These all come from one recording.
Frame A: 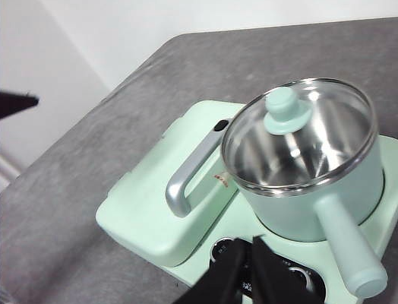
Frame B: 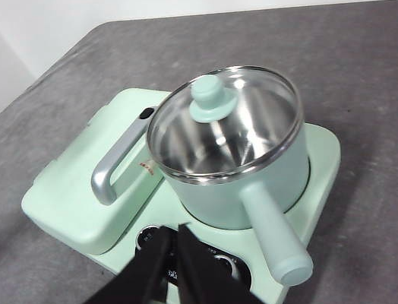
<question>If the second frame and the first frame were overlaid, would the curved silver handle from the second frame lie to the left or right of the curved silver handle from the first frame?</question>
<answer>left</answer>
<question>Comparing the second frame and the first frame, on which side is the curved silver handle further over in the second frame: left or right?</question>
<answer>left</answer>
